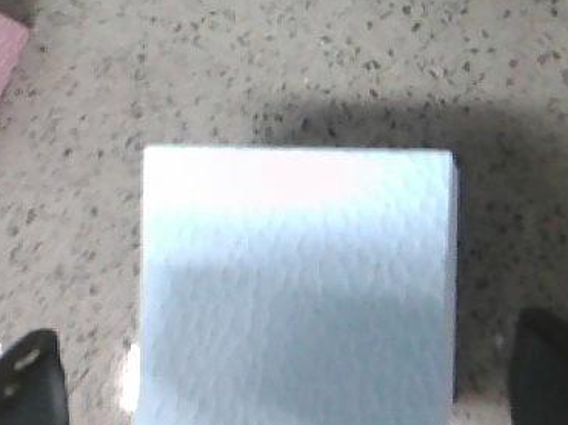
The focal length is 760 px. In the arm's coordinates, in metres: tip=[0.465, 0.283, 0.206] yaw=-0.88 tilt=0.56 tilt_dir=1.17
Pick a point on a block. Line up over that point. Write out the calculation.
Block: at (297, 327)
Going straight down, the gripper lands at: (332, 362)
Error right in the picture ≈ -0.006 m
Error up in the picture ≈ 0.006 m
Picture right, in the arm's axes = (cos(yaw), sin(yaw)) = (cos(-0.88), sin(-0.88)) = (0.637, -0.771)
Picture up, in the arm's axes = (-sin(yaw), cos(yaw)) = (0.771, 0.637)
Move = error right * picture right + error up * picture up = -0.006 * (0.637, -0.771) + 0.006 * (0.771, 0.637) = (0.001, 0.008) m
New position = tip + move = (0.465, 0.283) + (0.001, 0.008) = (0.466, 0.291) m
Distance to move = sqrt(0.001^2 + 0.008^2) = 0.008 m
Lined up already (within 0.02 m)? 0.008 < 0.02, so yes
